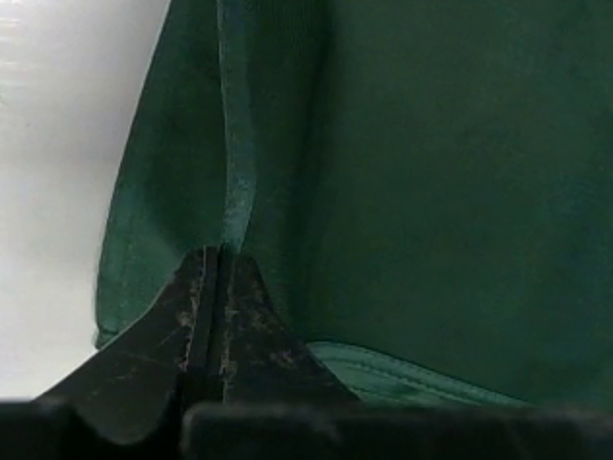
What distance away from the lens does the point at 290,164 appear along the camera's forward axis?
8.29 inches

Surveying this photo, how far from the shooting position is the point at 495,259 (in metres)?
0.239

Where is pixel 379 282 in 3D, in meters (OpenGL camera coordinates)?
(0.022, -0.016, -0.233)

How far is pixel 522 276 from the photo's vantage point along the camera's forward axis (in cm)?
24.4

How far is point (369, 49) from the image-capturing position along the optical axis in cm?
20.6

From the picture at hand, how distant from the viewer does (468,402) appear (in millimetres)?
256

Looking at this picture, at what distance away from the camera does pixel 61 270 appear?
8.20 inches

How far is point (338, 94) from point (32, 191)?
8.7cm

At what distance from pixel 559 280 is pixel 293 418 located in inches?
9.00

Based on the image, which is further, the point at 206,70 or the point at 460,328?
the point at 460,328

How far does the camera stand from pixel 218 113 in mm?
199

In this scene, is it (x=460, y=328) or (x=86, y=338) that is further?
(x=460, y=328)

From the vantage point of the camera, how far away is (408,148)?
0.721ft

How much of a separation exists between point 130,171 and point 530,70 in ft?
0.381

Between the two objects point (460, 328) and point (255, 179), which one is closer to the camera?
point (255, 179)

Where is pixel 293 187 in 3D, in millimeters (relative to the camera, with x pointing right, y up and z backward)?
(-4, 12, -215)

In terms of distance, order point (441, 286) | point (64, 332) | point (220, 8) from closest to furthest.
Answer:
point (220, 8)
point (64, 332)
point (441, 286)

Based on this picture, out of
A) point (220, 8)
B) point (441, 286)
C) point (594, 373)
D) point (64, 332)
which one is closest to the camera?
point (220, 8)

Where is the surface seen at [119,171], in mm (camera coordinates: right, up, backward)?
(-51, 16, -201)

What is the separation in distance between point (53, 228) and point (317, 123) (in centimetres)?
7.8

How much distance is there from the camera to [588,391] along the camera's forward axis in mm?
269

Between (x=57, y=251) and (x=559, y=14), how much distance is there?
155mm
